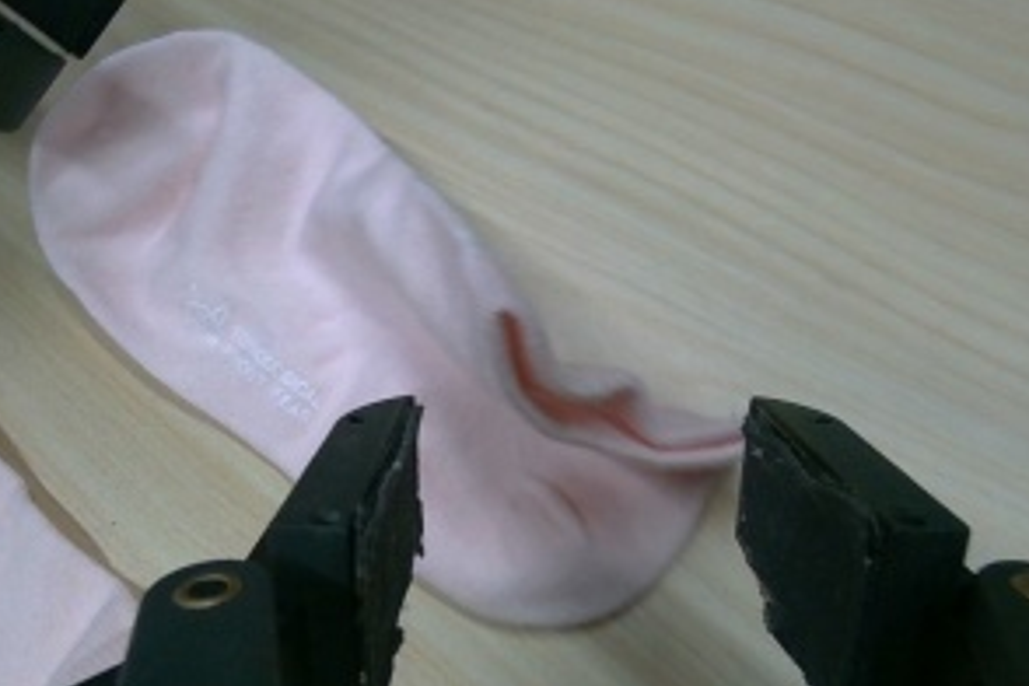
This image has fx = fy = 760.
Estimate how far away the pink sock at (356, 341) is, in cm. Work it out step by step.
Actual span: about 6.7 cm
Endpoints: (266, 452), (457, 219)
Span in pixels = sqrt((457 - 266)^2 + (452 - 219)^2) = 301 px
Depth = focal length * actual span / span in pixels = 760 * 6.7 / 301 = 16.9 cm
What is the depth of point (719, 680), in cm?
13.3
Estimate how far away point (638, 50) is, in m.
0.20
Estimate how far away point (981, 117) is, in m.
0.17
